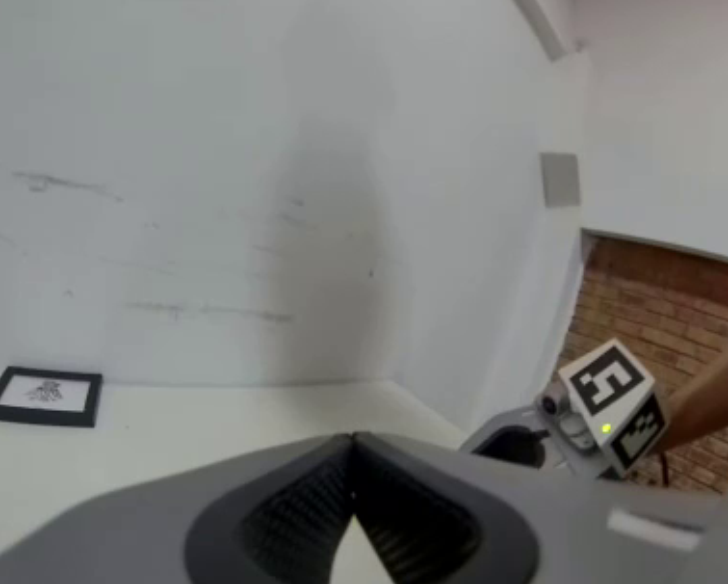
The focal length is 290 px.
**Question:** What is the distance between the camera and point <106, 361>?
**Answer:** It's roughly 338 mm from the lens.

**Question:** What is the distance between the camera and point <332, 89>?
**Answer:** It's roughly 456 mm from the lens.

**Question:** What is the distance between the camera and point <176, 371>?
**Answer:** It's roughly 409 mm from the lens.

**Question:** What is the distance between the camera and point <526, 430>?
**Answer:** It's roughly 247 mm from the lens.

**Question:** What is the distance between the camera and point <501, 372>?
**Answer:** It's roughly 1155 mm from the lens.

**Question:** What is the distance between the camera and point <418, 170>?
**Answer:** It's roughly 629 mm from the lens.

